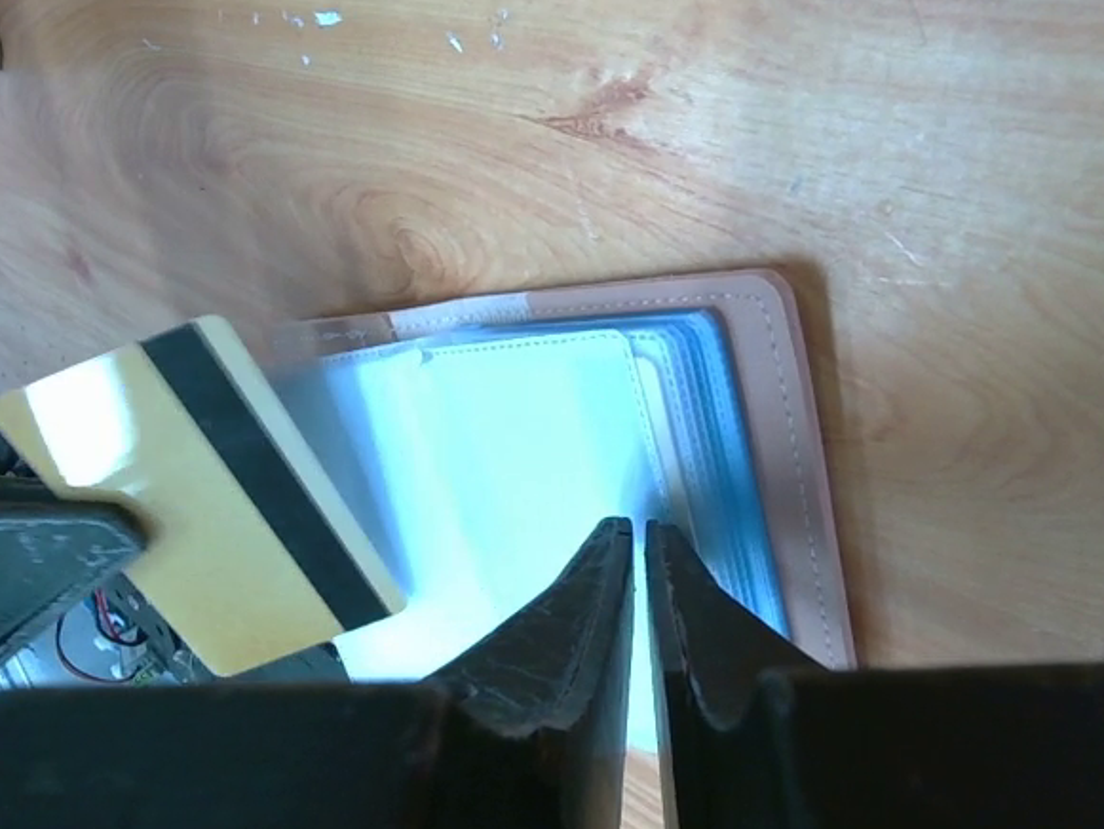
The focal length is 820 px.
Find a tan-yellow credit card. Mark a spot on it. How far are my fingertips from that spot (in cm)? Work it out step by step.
Where the fingertips would meet: at (616, 539), depth ≈ 14.9 cm
Tan-yellow credit card: at (151, 430), depth ≈ 17.3 cm
Ahead = object depth - fingertip depth = 17.3 - 14.9 = 2.4 cm
Right of the fingertips ≈ -10.1 cm
Down from the fingertips ≈ -2.0 cm
Straight-line distance = √(ahead² + right² + down²) = √(2.4² + (-10.1)² + (-2.0)²) = 10.6 cm
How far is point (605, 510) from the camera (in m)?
0.157
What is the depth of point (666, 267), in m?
0.142
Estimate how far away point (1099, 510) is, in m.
0.114
